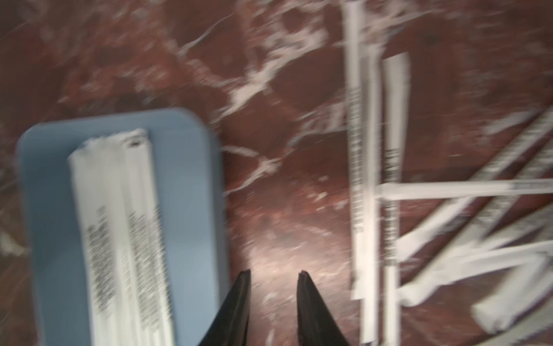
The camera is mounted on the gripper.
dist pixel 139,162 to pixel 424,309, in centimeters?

29.0 cm

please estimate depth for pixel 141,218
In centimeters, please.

20.0 cm

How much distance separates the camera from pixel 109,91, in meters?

0.208 m

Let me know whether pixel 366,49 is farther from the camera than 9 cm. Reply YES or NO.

YES

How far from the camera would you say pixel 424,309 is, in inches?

6.4 in

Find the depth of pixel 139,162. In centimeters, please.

19.8 cm

